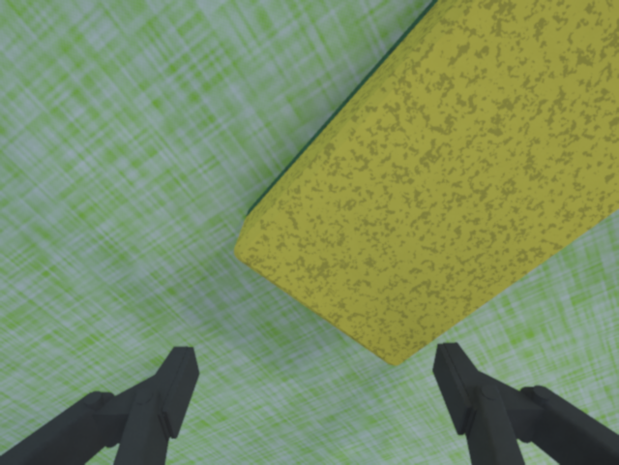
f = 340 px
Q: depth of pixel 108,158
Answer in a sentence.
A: From the viewpoint of this photo, pixel 108,158 is 4.0 inches away.
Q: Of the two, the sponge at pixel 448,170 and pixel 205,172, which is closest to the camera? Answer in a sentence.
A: Of the sponge at pixel 448,170 and pixel 205,172, the lower depth value goes to the sponge at pixel 448,170.
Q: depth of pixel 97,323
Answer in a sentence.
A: The distance between the lens and pixel 97,323 is 5.1 inches.
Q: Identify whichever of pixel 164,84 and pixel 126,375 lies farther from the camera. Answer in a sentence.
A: As for pixel 164,84 and pixel 126,375, the farther away is pixel 126,375.
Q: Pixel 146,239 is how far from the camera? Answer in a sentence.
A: The range from the camera to pixel 146,239 is 4.5 inches.
